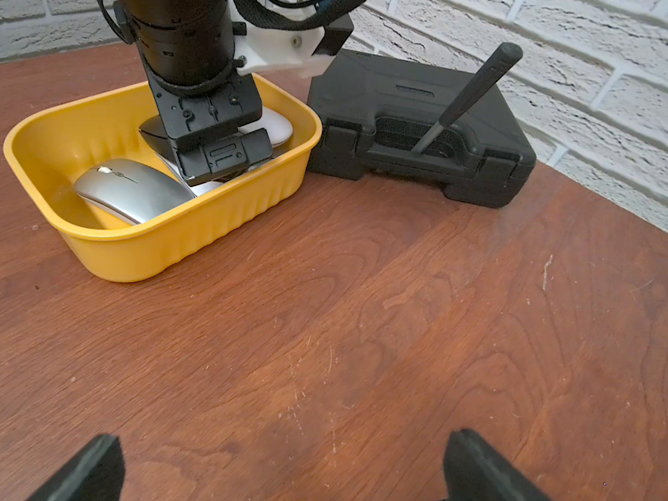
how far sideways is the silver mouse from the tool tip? 12.9 cm to the left.
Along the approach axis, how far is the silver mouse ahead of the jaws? 23.2 cm.
